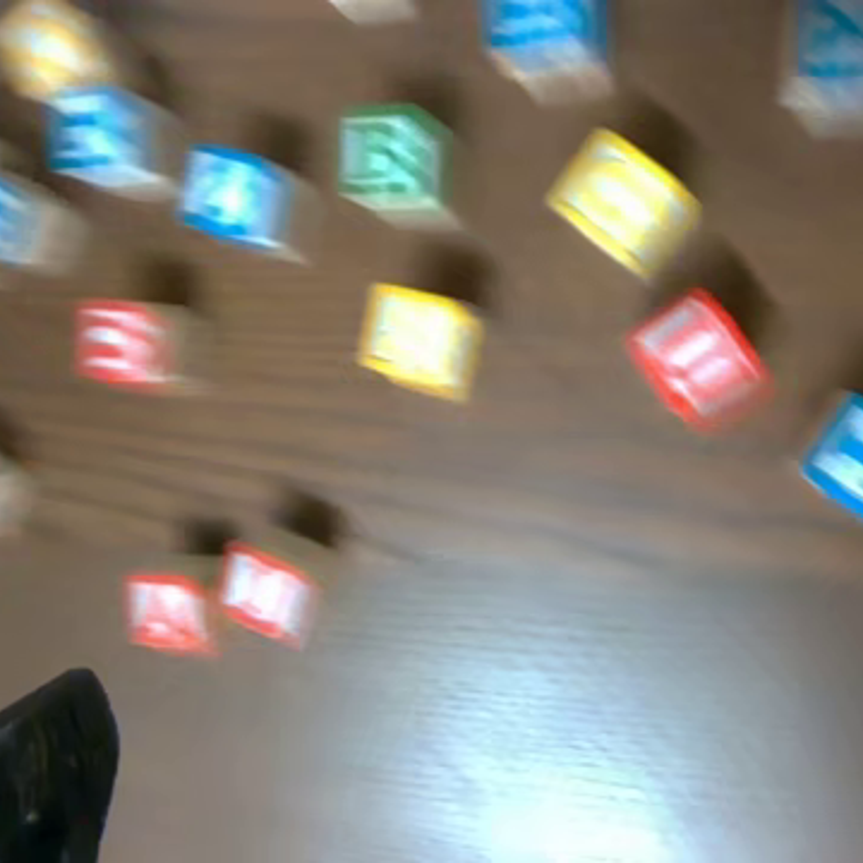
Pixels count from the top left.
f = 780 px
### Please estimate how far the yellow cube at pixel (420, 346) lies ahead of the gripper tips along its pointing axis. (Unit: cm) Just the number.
18.3

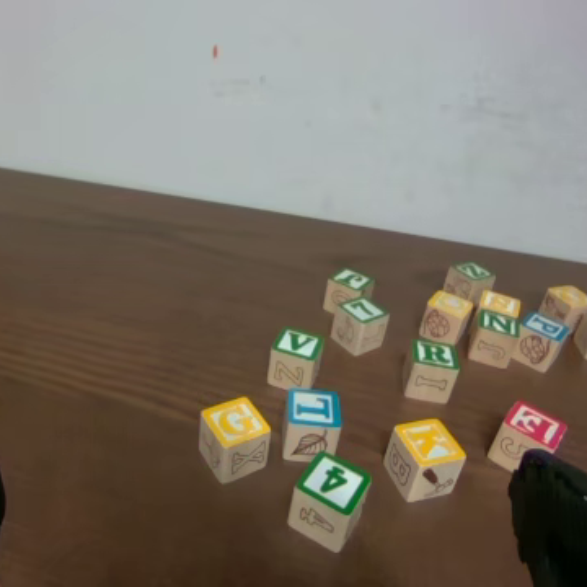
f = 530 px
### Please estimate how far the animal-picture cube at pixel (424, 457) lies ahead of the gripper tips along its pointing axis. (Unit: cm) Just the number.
14.5

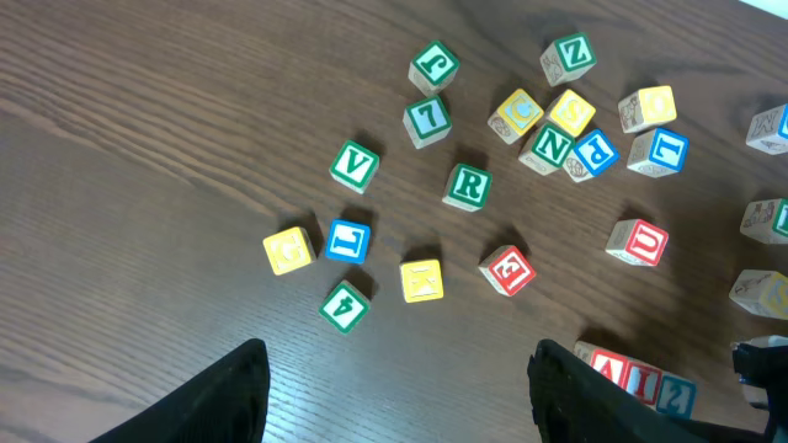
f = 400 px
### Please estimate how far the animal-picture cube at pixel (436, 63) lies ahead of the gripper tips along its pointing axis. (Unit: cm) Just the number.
28.2

